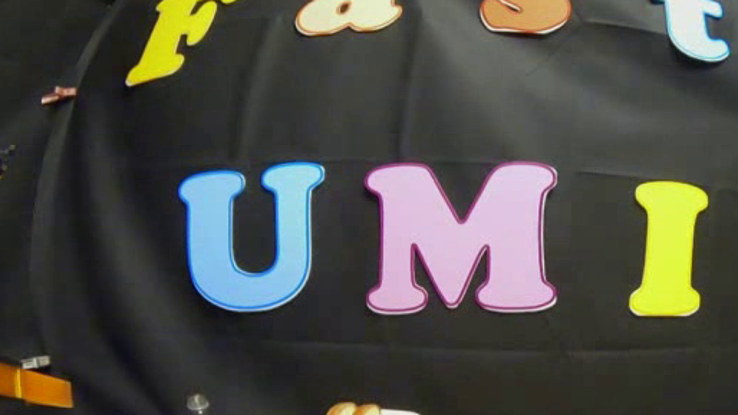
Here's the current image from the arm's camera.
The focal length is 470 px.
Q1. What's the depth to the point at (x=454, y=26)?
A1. approximately 90.4 centimetres

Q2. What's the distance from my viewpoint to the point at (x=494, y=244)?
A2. approximately 81.4 centimetres

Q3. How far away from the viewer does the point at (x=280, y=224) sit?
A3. approximately 89.0 centimetres

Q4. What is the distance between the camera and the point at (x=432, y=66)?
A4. approximately 88.9 centimetres

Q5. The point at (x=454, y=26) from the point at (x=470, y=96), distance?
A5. approximately 19.7 centimetres

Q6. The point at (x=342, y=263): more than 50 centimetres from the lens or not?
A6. yes

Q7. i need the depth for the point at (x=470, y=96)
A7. approximately 86.8 centimetres

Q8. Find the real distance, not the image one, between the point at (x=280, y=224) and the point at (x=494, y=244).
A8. approximately 41.4 centimetres

